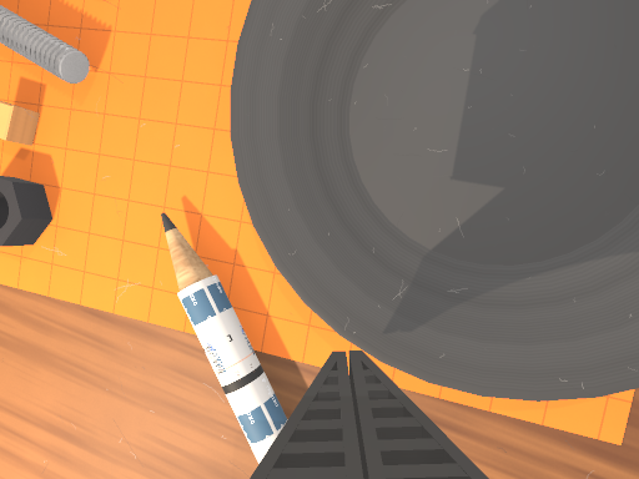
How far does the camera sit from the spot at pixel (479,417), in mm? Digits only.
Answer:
161
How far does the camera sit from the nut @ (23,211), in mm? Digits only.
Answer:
187
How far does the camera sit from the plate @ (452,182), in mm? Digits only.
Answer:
155
